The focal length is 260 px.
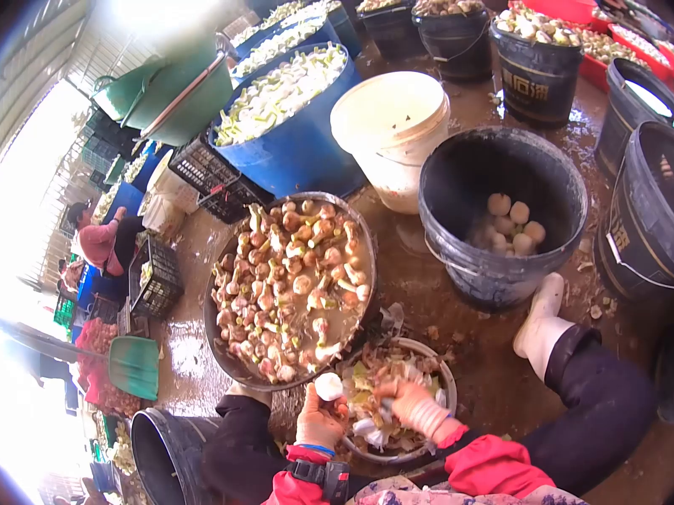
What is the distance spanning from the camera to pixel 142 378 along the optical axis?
1.14 m

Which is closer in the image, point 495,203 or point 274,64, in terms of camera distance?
point 495,203

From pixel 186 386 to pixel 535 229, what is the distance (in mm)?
1520

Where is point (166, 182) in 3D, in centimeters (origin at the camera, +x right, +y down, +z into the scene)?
(-105.9, -44.0, 132.3)

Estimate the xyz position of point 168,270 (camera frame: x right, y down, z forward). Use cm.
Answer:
(-101.0, 9.9, 132.8)

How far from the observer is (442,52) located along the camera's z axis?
905mm

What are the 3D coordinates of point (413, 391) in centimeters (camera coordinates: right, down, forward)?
(12.4, 22.8, 37.3)

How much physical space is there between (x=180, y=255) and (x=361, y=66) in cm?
178.6

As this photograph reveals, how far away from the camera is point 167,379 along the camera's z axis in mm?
1098

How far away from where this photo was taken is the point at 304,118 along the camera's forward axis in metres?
0.68

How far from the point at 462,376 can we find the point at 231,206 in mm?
1200

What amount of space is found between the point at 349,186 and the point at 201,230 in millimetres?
1048

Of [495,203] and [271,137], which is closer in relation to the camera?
[495,203]

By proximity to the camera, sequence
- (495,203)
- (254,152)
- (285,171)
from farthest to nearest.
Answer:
(285,171), (254,152), (495,203)

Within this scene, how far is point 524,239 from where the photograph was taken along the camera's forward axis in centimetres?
48.4

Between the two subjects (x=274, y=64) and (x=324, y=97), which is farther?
(x=274, y=64)

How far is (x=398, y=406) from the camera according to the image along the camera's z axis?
36.6 centimetres

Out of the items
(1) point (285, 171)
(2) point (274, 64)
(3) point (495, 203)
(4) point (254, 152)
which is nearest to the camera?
(3) point (495, 203)

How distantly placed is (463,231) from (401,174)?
0.770 feet

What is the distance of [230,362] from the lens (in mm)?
705

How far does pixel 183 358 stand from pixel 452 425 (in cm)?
125.6

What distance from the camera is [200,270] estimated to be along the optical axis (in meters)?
1.29

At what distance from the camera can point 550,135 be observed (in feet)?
2.29
